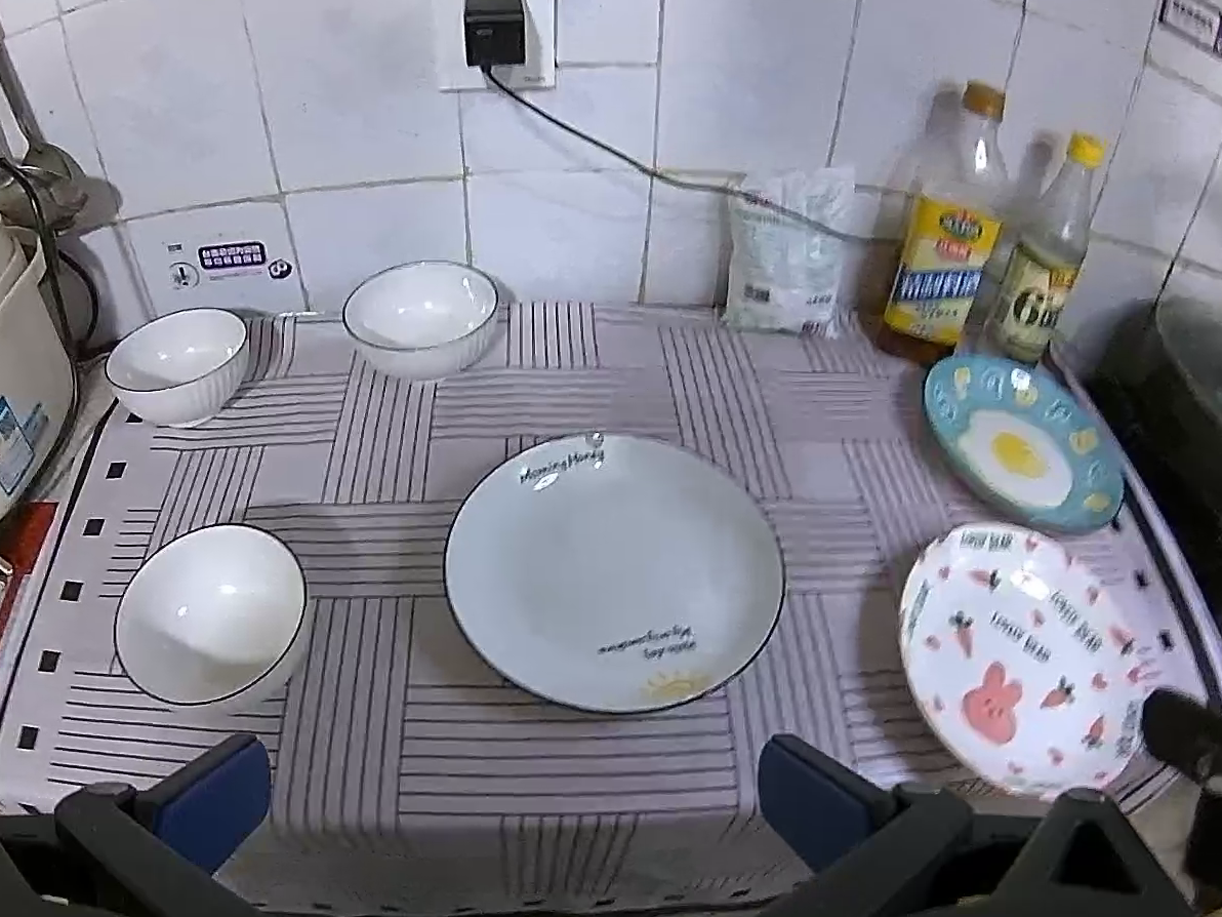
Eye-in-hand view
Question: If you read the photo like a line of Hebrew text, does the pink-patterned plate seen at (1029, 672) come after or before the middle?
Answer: Before

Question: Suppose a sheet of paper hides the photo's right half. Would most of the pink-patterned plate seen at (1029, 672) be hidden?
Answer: Yes

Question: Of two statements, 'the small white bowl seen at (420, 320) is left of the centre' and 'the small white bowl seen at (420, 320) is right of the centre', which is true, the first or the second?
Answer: The first

